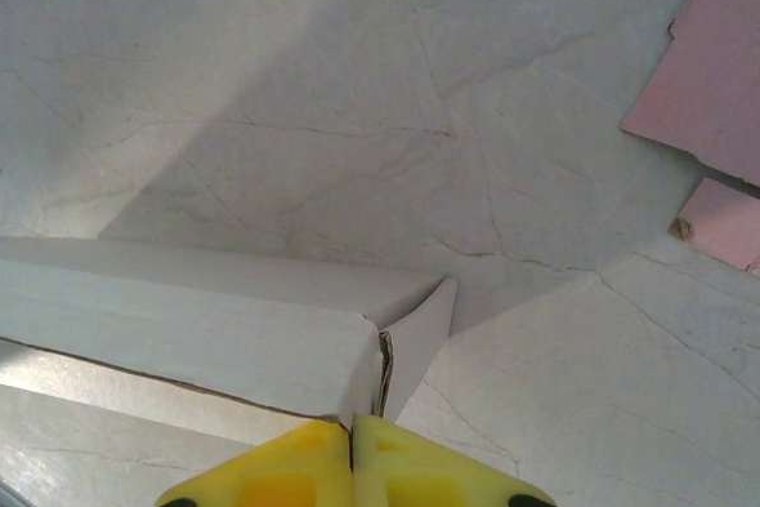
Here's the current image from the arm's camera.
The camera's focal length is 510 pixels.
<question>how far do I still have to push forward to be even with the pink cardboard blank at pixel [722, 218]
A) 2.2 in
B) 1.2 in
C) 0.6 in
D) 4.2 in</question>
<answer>D)</answer>
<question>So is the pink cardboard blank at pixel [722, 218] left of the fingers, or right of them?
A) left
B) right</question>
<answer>B)</answer>
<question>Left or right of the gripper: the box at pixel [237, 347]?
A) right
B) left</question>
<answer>B)</answer>
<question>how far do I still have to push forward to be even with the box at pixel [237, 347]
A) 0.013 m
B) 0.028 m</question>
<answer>B)</answer>
